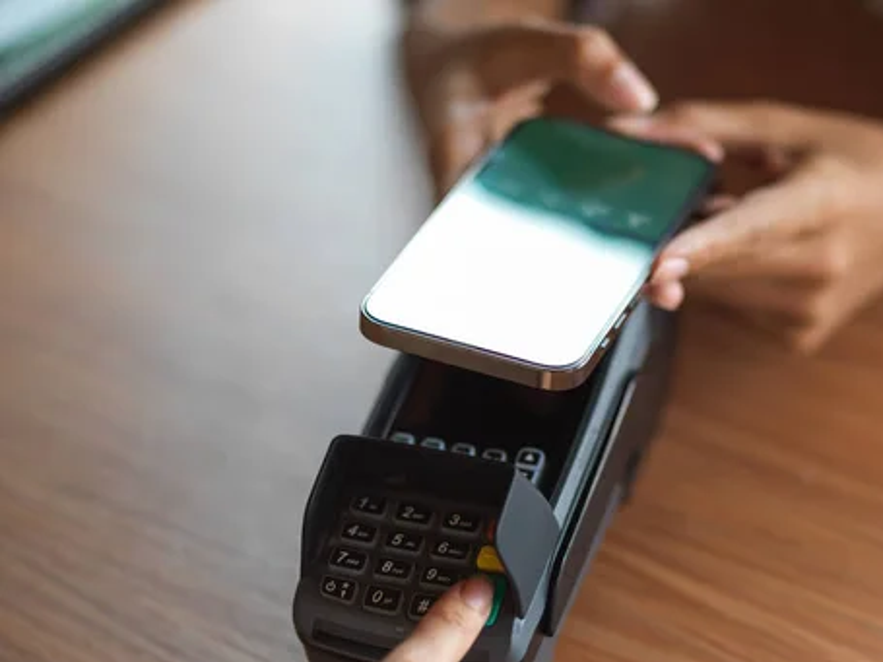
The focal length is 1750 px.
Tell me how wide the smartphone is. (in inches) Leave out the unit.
3.0
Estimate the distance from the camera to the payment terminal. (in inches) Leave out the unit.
22.0
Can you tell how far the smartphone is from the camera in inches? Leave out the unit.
23.6
